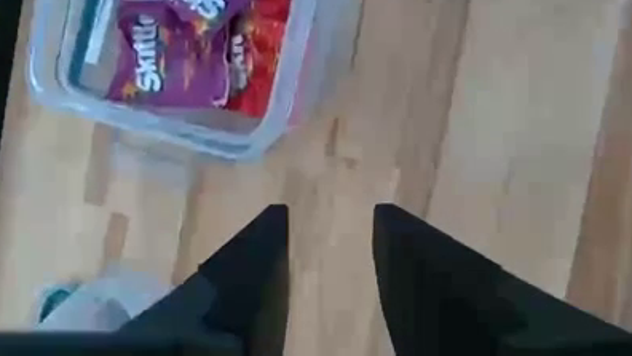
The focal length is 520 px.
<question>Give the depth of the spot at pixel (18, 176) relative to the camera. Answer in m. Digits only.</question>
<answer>0.41</answer>
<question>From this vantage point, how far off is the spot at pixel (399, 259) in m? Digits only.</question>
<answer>0.09</answer>
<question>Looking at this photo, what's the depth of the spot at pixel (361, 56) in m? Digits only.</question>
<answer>0.30</answer>
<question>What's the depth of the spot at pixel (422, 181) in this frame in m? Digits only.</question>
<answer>0.29</answer>
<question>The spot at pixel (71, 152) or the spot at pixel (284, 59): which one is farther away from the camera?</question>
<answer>spot at pixel (71, 152)</answer>
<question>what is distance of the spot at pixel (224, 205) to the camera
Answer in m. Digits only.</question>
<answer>0.33</answer>
